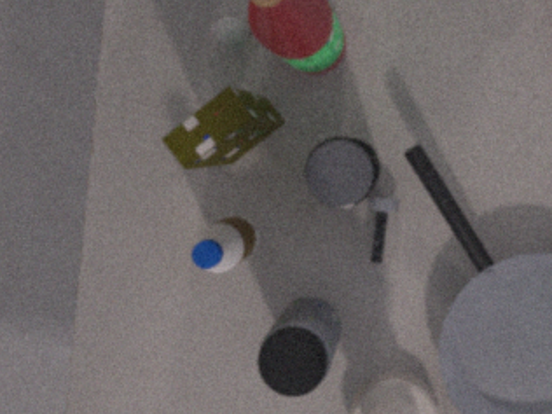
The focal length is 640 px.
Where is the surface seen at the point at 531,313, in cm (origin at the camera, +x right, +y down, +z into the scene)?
(31.4, 13.3, 75.3)

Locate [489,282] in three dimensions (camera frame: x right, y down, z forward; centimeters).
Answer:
(26.1, 9.3, 75.6)

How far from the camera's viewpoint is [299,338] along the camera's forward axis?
67.4 centimetres

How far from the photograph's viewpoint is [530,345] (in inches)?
29.81

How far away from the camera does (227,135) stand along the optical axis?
62.7 centimetres

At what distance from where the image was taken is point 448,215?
70.9 cm

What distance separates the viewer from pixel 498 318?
0.762 meters

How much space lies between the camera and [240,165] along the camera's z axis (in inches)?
31.87

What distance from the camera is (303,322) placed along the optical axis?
69.4 cm

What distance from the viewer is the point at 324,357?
671 mm

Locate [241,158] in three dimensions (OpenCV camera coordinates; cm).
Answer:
(-4.1, -6.0, 80.8)

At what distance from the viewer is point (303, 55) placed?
2.004 feet
